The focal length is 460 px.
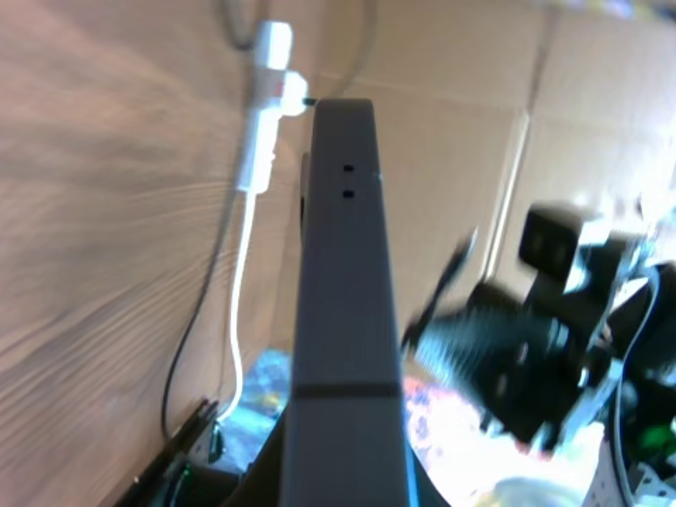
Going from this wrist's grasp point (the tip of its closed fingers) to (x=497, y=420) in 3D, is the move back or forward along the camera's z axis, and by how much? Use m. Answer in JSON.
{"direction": "forward", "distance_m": 0.159}

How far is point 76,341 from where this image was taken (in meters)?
0.30

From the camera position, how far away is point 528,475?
41.51 inches

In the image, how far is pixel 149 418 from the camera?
1.453 feet

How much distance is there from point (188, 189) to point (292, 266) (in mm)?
568

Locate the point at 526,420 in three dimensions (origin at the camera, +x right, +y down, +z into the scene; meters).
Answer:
(0.105, 0.093, 0.253)

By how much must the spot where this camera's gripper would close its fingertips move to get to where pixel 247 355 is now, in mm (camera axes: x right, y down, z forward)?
(-162, 148, 723)

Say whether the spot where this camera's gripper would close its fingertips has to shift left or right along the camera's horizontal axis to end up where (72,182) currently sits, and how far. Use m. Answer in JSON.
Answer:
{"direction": "left", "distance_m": 0.154}

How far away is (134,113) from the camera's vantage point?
0.32 m

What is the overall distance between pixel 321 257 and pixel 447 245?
0.93m

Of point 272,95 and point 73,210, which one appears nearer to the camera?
point 73,210

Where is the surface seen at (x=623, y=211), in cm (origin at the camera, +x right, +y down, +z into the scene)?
(60.1, -8.8, 94.9)

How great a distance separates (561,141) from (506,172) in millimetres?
127

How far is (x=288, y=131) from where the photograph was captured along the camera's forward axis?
0.79 m

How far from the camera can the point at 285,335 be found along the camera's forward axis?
40.01 inches

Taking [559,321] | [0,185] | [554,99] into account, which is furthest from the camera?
[554,99]

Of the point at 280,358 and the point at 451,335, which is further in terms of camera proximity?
the point at 280,358

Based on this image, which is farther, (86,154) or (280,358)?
(280,358)

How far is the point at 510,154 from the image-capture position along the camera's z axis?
0.94 m

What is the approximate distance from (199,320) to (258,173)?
19.6 cm

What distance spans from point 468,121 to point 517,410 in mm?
794

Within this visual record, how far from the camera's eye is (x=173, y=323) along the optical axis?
1.497 feet

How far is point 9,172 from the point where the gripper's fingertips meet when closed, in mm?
213

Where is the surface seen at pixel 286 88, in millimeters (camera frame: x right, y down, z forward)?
(-60, -193, 535)

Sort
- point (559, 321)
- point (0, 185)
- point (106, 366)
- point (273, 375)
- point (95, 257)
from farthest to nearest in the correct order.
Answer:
1. point (273, 375)
2. point (106, 366)
3. point (95, 257)
4. point (559, 321)
5. point (0, 185)

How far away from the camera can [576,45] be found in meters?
0.91

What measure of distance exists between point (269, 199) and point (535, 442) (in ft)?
1.93
